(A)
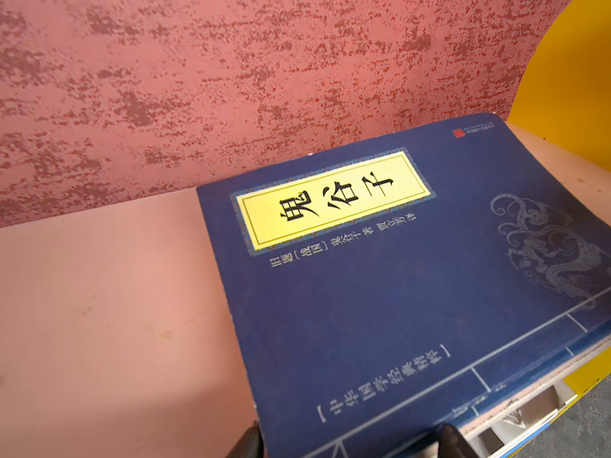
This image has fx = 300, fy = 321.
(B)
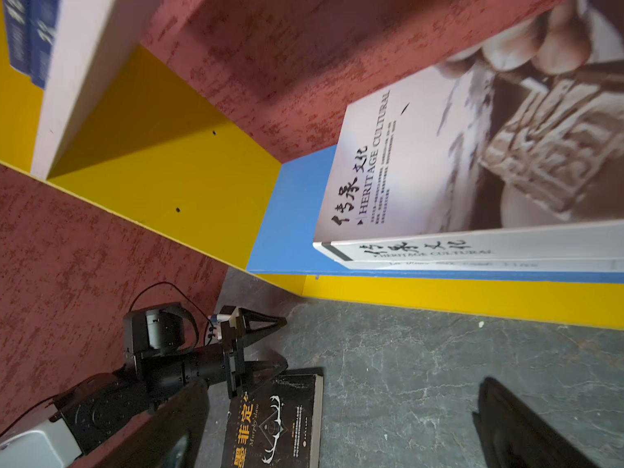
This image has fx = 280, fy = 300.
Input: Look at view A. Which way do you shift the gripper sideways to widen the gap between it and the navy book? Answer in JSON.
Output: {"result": "left"}
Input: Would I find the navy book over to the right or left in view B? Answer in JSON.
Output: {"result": "left"}
